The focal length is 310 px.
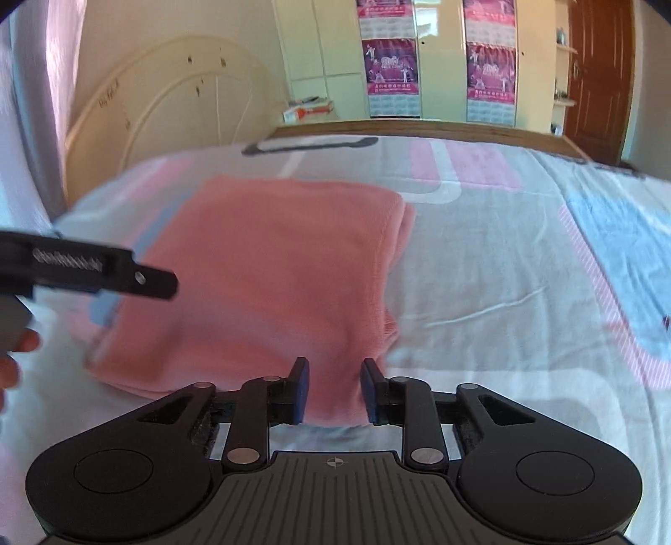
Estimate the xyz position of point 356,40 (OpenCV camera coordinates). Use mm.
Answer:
(146, -1779, 1699)

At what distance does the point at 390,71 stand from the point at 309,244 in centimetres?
226.2

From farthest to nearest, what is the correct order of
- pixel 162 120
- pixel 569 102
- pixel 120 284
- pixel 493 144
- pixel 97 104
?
1. pixel 569 102
2. pixel 162 120
3. pixel 97 104
4. pixel 493 144
5. pixel 120 284

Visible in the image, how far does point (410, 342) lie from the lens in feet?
0.66

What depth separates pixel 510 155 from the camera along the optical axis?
1.311ft

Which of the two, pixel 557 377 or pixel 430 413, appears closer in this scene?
pixel 430 413

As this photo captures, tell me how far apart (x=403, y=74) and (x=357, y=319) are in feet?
7.61

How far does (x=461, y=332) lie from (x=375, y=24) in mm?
2349

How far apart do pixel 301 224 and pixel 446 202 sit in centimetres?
16.9

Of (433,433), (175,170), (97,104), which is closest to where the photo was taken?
(433,433)

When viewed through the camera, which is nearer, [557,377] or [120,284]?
[120,284]

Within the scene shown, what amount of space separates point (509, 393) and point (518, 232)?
0.574 ft

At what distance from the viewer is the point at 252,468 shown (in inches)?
2.12

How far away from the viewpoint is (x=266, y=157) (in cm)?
48.1

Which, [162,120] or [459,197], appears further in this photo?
[162,120]

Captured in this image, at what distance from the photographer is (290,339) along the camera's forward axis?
0.18 metres

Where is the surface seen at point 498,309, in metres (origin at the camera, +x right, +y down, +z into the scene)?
(0.119, 0.015, 0.208)

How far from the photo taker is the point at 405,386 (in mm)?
91

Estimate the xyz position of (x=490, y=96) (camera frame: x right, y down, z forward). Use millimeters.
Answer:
(1147, -1435, 1788)

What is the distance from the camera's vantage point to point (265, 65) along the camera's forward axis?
64.20 inches

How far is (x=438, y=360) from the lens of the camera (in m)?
0.19

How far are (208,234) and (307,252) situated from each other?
95 mm

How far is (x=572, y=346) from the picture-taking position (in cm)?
17.3
